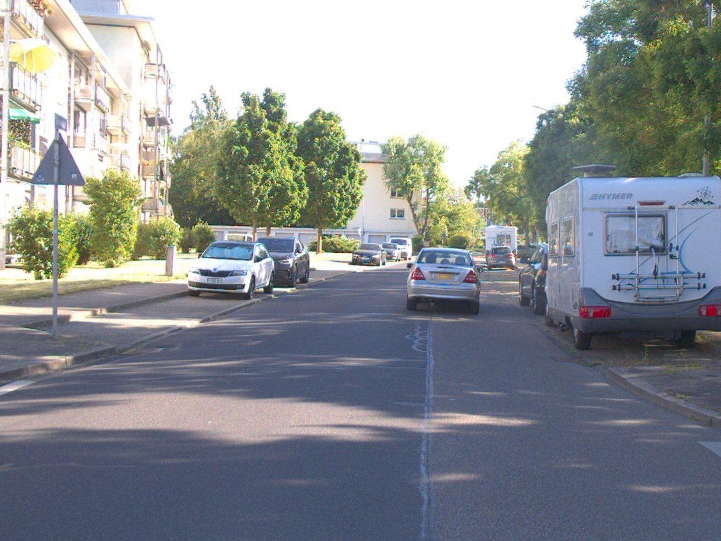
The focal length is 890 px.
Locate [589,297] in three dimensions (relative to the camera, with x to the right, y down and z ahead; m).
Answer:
(3.44, 0.40, 13.14)

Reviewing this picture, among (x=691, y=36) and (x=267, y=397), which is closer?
(x=267, y=397)

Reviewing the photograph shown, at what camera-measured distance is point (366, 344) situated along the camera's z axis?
1328 cm

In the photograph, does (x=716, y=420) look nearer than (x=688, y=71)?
Yes

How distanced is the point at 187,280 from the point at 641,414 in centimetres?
2173

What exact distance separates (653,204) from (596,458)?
24.3ft

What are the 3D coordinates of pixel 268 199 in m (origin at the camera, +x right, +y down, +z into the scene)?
(-5.33, -3.93, 52.15)

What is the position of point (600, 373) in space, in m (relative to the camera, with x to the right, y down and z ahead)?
(3.14, 1.29, 11.46)

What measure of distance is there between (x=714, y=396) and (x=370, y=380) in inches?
145

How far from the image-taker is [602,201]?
43.2 feet

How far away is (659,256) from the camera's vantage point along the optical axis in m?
13.0

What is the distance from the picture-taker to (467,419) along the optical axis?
777cm

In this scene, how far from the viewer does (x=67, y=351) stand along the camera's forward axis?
41.4 ft

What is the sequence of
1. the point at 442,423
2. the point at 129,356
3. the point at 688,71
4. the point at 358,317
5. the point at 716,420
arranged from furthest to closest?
the point at 358,317 > the point at 688,71 > the point at 129,356 > the point at 716,420 > the point at 442,423

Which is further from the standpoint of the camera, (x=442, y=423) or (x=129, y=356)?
(x=129, y=356)

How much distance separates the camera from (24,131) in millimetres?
38234

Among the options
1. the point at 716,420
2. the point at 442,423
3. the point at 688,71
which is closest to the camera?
the point at 442,423

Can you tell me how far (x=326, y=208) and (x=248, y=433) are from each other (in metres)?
67.3

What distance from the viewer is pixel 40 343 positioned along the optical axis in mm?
12871

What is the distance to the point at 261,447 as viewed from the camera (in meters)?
6.74

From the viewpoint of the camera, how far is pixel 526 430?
7475 millimetres

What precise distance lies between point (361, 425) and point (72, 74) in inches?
2176

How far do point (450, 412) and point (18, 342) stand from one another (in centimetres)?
737
